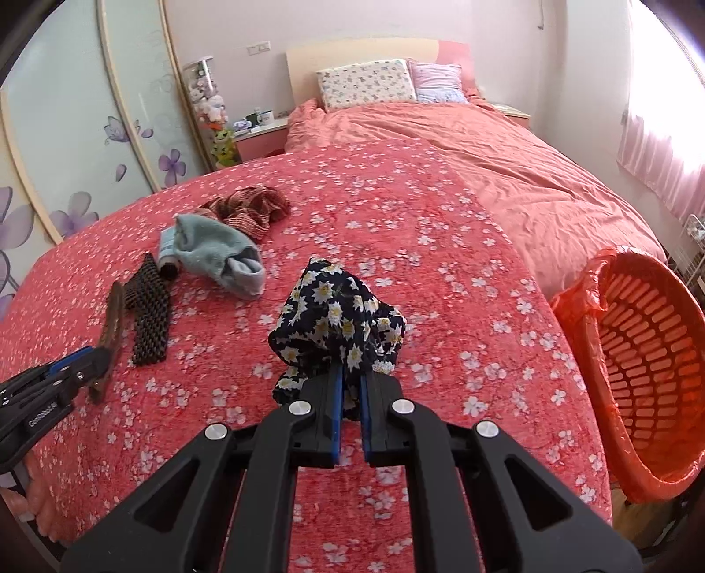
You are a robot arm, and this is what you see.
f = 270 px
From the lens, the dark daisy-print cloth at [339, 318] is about 9.9 centimeters away.
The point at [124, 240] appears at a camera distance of 28.8 centimeters.
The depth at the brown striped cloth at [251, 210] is 21.6 centimeters.
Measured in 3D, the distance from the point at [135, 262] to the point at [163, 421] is 21.1 centimeters.
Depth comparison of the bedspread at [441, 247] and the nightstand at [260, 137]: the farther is the nightstand.
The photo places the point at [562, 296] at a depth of 20.4 centimeters.
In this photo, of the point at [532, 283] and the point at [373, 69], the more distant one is the point at [373, 69].
